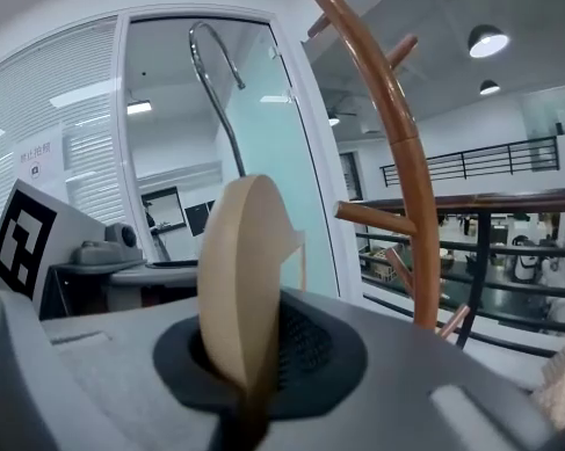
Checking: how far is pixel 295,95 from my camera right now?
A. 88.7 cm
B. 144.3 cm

A.

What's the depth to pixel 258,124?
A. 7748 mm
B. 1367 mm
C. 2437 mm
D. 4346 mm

B.

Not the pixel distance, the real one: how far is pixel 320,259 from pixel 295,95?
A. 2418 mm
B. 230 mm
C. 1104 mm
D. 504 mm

C.

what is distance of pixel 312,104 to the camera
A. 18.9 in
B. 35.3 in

B.

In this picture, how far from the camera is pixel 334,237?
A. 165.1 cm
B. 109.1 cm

B.

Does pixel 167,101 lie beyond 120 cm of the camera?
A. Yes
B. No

A.

